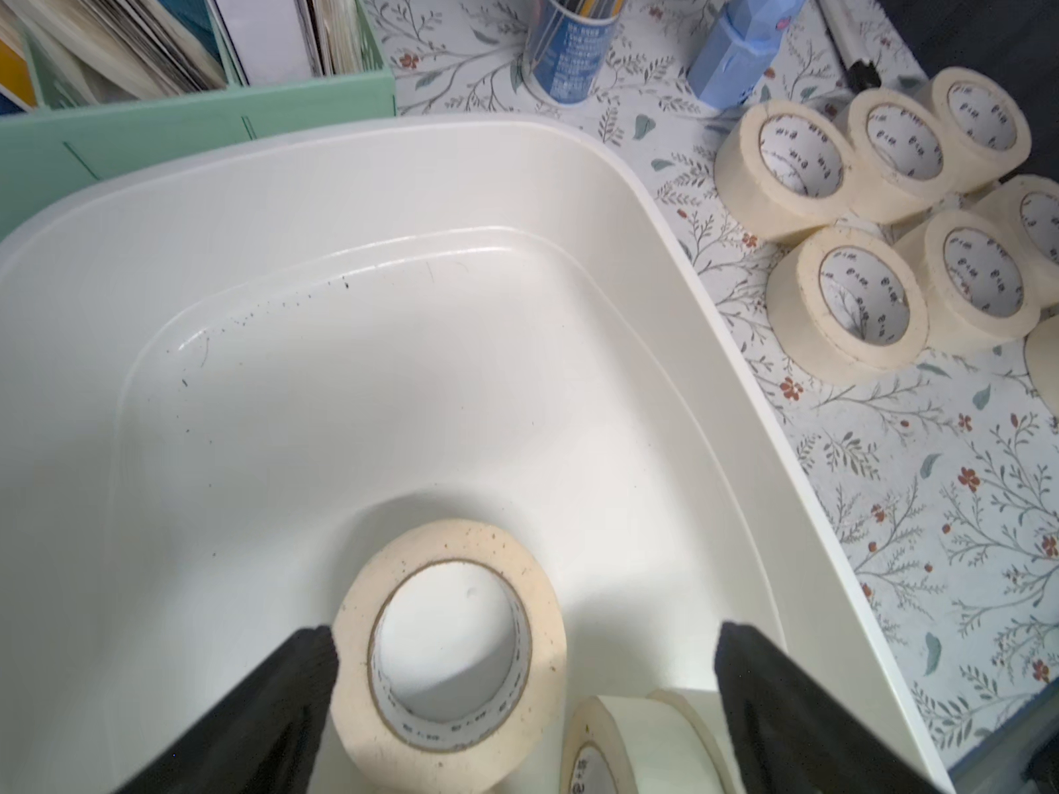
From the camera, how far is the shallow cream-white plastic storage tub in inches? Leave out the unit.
11.2
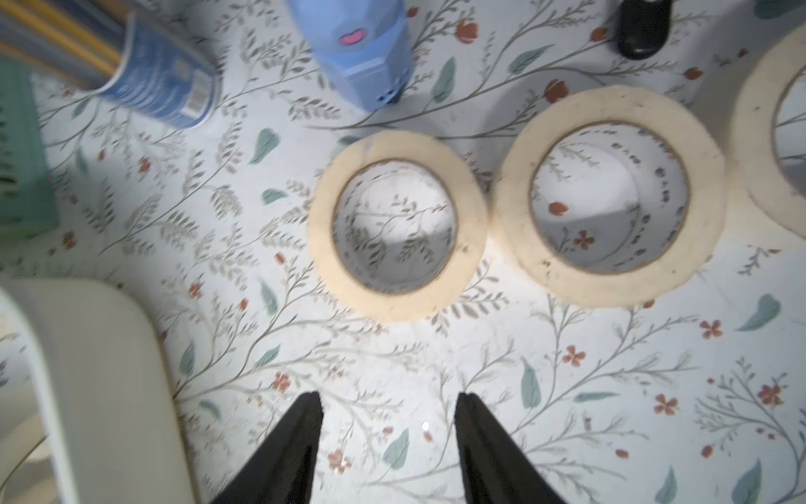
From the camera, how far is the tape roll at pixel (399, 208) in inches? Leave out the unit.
8.6
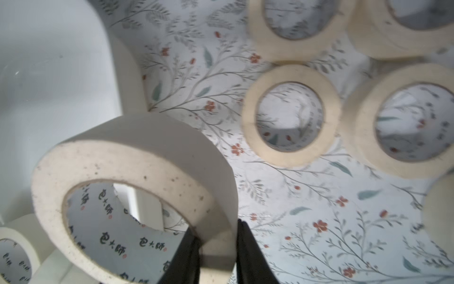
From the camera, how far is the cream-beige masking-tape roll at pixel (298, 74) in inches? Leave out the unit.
7.4
